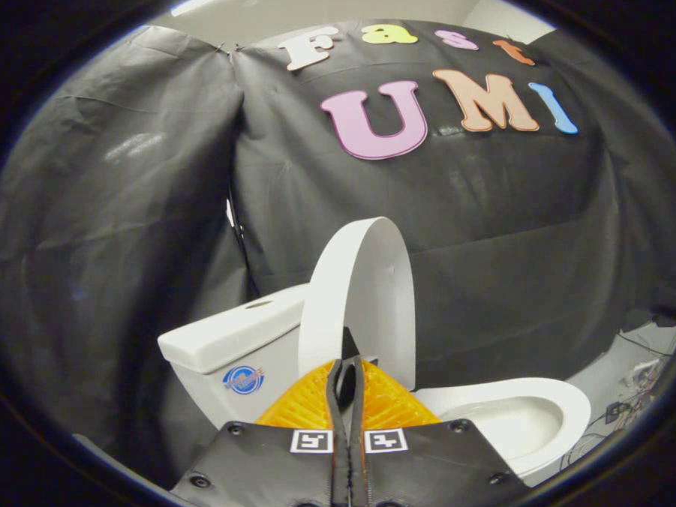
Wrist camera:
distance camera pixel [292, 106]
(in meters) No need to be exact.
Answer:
0.64 meters
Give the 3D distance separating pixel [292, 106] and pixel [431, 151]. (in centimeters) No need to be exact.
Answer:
46 centimeters
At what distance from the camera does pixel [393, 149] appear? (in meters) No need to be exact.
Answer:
0.61 meters
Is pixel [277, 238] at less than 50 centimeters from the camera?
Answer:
no
